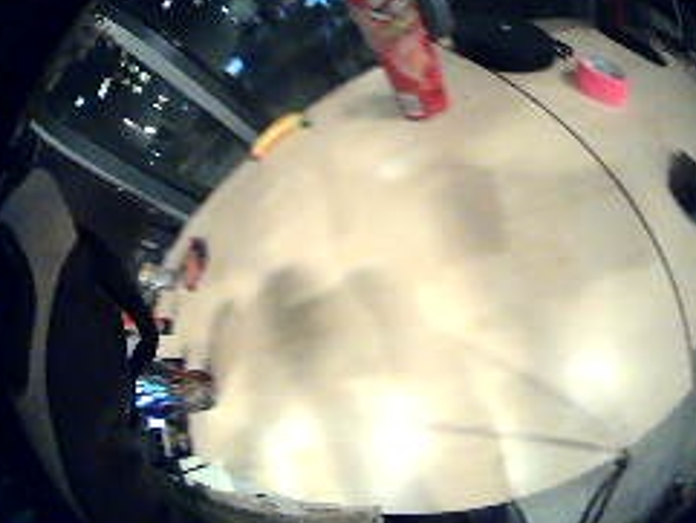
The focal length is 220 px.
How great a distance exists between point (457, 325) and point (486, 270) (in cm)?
5.1

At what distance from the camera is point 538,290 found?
13.2cm

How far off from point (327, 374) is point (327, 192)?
0.235m

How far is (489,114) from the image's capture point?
19.9 cm

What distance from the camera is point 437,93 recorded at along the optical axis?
0.704ft

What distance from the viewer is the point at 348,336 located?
218 mm

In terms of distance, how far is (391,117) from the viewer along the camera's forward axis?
295 millimetres

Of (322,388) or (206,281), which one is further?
(206,281)

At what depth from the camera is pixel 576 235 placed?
121mm

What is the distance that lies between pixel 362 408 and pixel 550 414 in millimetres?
157

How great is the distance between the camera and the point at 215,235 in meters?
0.514

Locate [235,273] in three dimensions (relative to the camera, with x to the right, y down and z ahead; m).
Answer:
(-0.207, 0.022, 0.391)

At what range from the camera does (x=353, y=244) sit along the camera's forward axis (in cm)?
25.2

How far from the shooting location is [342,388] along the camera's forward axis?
0.203m

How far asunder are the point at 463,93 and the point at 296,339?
0.392m

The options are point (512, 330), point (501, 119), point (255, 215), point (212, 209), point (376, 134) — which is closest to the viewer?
point (512, 330)

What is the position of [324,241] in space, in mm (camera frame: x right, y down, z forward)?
(-29, -25, 280)

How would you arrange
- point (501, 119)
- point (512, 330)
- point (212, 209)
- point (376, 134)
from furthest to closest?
1. point (212, 209)
2. point (376, 134)
3. point (501, 119)
4. point (512, 330)

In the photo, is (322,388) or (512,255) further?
(322,388)

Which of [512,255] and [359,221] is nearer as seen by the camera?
[512,255]

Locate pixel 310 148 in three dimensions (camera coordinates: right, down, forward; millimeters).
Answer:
(-74, -209, 387)

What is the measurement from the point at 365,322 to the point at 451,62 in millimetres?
434

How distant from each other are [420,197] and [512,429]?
0.743 ft
